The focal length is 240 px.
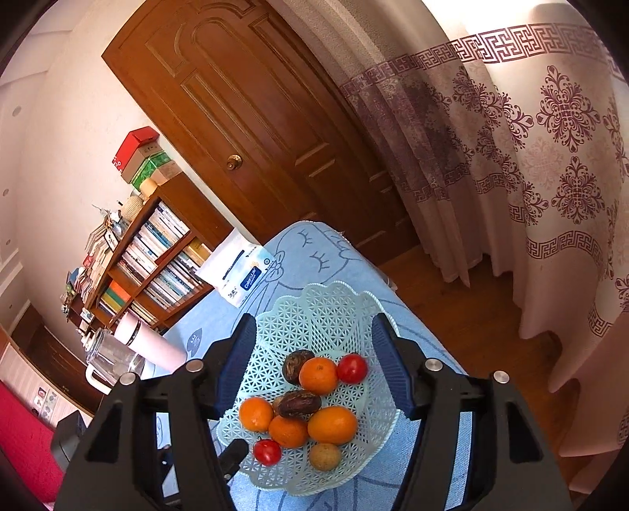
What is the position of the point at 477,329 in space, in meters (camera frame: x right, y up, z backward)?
(0.618, -0.268, -0.721)

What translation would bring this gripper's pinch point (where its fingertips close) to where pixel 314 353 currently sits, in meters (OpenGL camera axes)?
(0.002, -0.074, -0.136)

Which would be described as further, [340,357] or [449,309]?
[449,309]

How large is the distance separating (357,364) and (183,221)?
1.019 m

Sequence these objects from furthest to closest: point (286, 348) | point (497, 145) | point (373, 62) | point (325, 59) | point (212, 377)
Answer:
point (325, 59), point (373, 62), point (497, 145), point (286, 348), point (212, 377)

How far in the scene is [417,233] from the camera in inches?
40.48

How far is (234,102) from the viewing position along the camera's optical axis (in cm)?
87.6

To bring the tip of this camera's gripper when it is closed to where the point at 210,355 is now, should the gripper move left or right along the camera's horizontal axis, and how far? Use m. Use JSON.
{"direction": "left", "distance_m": 0.040}

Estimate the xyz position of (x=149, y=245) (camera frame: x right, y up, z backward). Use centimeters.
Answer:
(-89.8, 6.4, -112.0)

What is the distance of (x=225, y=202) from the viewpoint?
3.824 ft

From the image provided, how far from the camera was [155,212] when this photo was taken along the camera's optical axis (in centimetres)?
100.4

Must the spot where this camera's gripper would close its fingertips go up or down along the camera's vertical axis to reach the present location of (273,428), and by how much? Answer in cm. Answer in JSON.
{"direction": "down", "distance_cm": 12.2}

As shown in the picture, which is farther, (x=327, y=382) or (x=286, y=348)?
(x=286, y=348)

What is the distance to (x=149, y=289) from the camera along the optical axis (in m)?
1.313

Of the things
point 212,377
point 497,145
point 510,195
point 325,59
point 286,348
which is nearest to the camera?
point 212,377

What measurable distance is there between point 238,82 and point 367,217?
0.911m

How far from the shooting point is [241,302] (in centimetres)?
44.4

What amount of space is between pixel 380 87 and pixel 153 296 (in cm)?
165.3

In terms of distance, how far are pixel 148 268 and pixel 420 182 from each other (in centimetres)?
146.3

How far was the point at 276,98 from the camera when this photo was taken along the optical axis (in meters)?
0.878

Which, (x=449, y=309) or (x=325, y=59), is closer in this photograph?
(x=325, y=59)

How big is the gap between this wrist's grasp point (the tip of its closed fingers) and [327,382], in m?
0.107

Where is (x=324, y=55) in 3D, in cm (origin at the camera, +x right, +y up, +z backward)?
(4.1, 63.8, -56.4)

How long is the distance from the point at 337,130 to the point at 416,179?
0.475 meters

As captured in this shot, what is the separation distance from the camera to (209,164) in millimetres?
1044

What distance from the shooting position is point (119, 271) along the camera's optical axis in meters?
1.206

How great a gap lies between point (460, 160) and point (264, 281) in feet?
2.250
